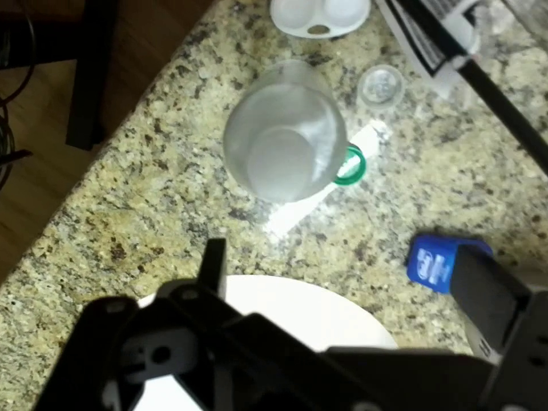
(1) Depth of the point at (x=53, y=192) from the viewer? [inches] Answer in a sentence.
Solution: The distance from the camera to the point at (x=53, y=192) is 52.6 in.
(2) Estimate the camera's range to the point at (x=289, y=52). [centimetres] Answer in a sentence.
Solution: Measured from the camera, the point at (x=289, y=52) is 29.0 cm away.
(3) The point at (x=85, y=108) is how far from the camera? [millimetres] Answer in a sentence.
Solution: In this image, the depth of the point at (x=85, y=108) is roughly 1187 mm.
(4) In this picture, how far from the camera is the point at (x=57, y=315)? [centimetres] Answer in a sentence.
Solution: Seen from the camera, the point at (x=57, y=315) lies at a depth of 40.0 cm.
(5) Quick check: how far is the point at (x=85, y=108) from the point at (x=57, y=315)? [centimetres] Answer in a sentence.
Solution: From the point at (x=85, y=108) to the point at (x=57, y=315) it is 93.6 cm.
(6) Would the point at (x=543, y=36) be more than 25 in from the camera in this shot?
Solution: No.
